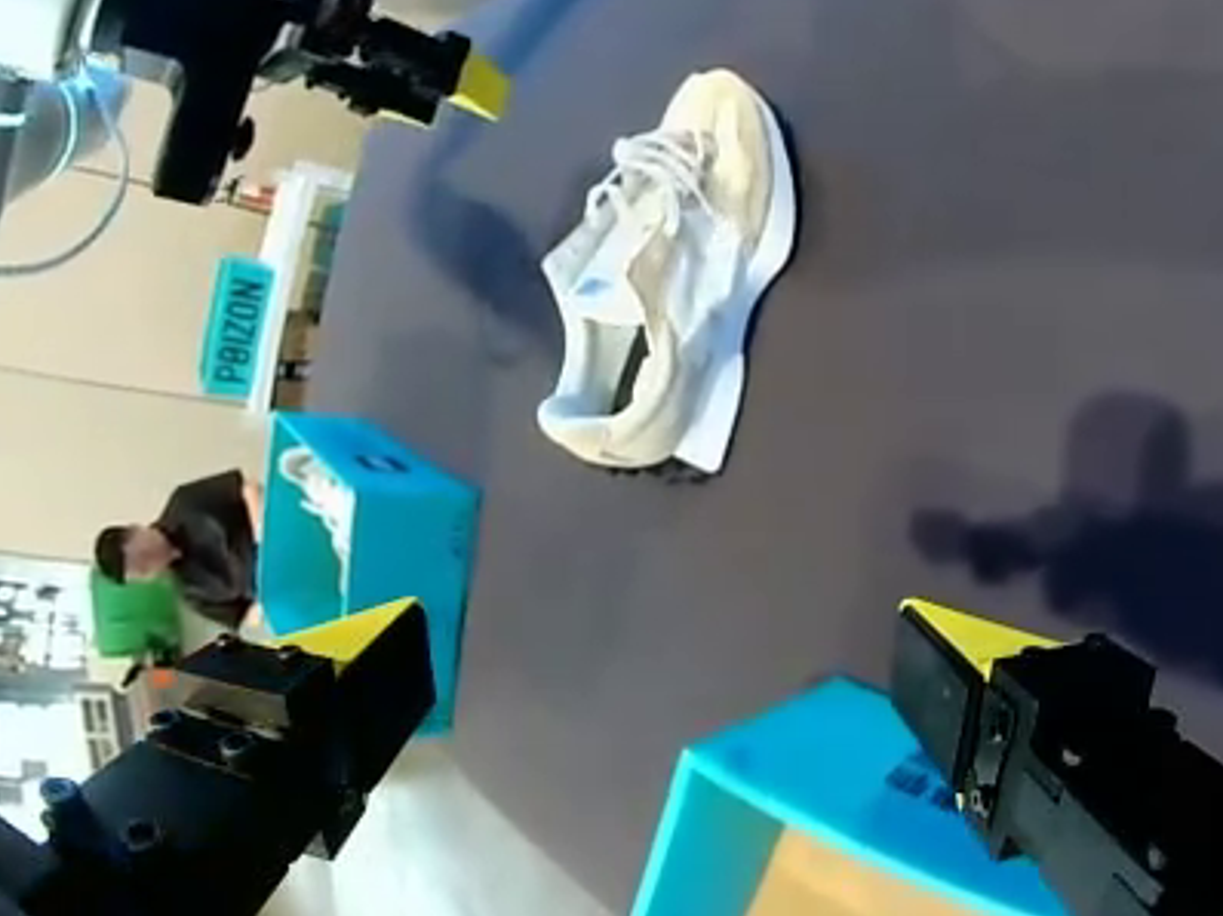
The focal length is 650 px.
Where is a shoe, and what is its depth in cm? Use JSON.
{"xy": [674, 256], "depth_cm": 37.6}
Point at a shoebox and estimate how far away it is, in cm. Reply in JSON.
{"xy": [407, 521], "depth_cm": 57.9}
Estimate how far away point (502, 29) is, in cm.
78.0
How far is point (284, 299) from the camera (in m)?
1.67
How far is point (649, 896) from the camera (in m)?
0.26
